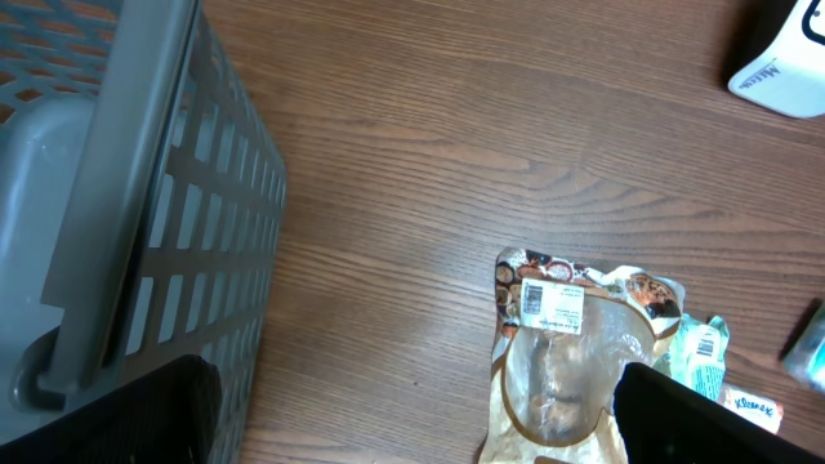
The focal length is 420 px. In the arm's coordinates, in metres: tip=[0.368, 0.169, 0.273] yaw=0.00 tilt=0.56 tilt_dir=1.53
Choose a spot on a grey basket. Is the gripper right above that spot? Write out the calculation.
Grey basket: at (145, 174)
Going straight down, the gripper lands at: (403, 304)
Offset right in the image ≈ -0.068 m
Offset up in the image ≈ 0.048 m
Image right, in the arm's axes = (cos(yaw), sin(yaw)) = (cos(0.00), sin(0.00)) = (1.000, 0.000)
Image up, in the arm's axes = (-sin(yaw), cos(yaw)) = (0.000, 1.000)
Move = offset right * image right + offset up * image up = -0.068 * (1.000, 0.000) + 0.048 * (0.000, 1.000) = (-0.068, 0.048) m
New position = tip + move = (0.368, 0.169) + (-0.068, 0.048) = (0.300, 0.217) m
Distance to move = sqrt((-0.068)^2 + 0.048^2) = 0.083 m
Lined up (within 0.02 m)? 0.083 >= 0.02, so no
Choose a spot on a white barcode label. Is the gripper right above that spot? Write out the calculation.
White barcode label: at (551, 300)
Going straight down, the gripper lands at: (403, 304)
Offset right in the image ≈ 0.120 m
Offset up in the image ≈ 0.006 m
Image right, in the arm's axes = (cos(yaw), sin(yaw)) = (cos(0.00), sin(0.00)) = (1.000, 0.000)
Image up, in the arm's axes = (-sin(yaw), cos(yaw)) = (0.000, 1.000)
Move = offset right * image right + offset up * image up = 0.120 * (1.000, 0.000) + 0.006 * (0.000, 1.000) = (0.120, 0.006) m
New position = tip + move = (0.368, 0.169) + (0.120, 0.006) = (0.488, 0.175) m
Distance to move = sqrt(0.120^2 + 0.006^2) = 0.120 m
Lined up (within 0.02 m)? 0.120 >= 0.02, so no
